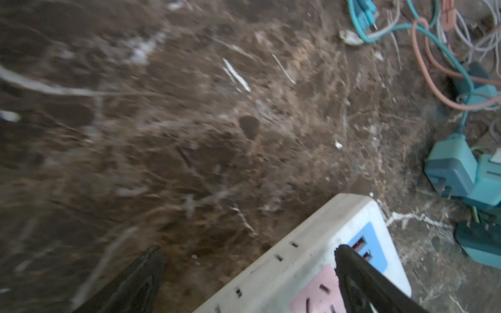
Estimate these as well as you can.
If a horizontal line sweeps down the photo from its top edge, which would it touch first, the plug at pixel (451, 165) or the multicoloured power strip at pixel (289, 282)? the plug
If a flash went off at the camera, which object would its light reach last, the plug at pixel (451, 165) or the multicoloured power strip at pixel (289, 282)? the plug
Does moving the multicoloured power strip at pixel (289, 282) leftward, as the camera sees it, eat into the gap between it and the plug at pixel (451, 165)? no
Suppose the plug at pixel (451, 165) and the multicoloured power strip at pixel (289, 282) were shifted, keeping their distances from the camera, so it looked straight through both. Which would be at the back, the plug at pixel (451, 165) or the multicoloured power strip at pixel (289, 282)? the plug
